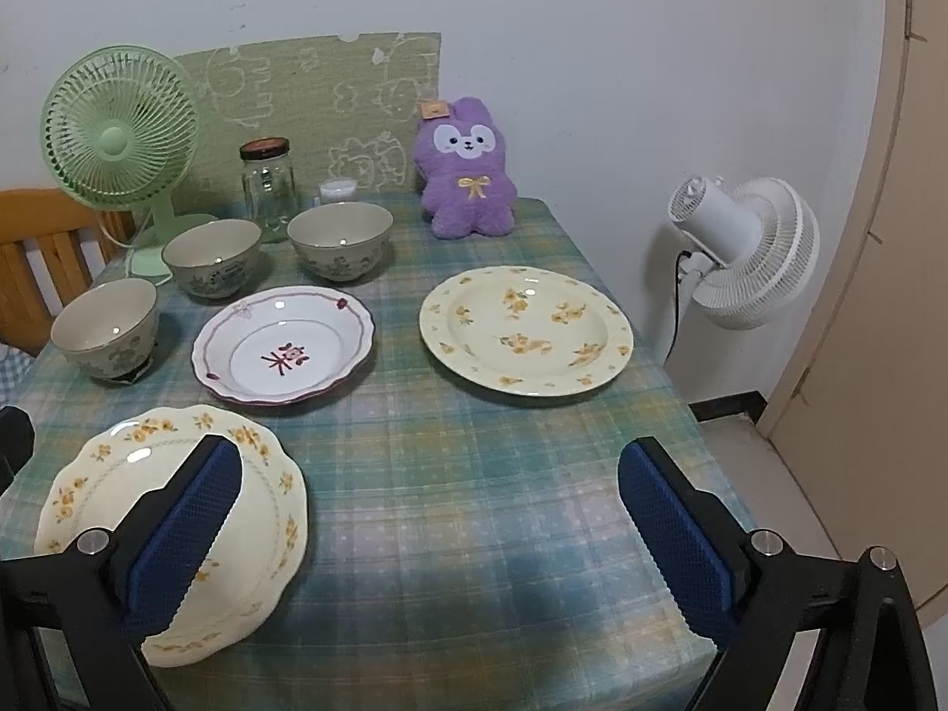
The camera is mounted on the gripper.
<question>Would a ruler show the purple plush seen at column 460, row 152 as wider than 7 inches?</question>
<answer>no</answer>
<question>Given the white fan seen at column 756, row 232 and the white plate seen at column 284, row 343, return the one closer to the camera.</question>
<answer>The white plate is closest.</answer>
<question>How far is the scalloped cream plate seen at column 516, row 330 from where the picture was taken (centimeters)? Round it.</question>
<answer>It's 48 centimeters away.</answer>
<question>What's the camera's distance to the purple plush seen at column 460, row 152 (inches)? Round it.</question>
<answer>Close to 25 inches.</answer>
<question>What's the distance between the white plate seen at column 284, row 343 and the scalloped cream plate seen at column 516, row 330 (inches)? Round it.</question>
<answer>roughly 9 inches</answer>
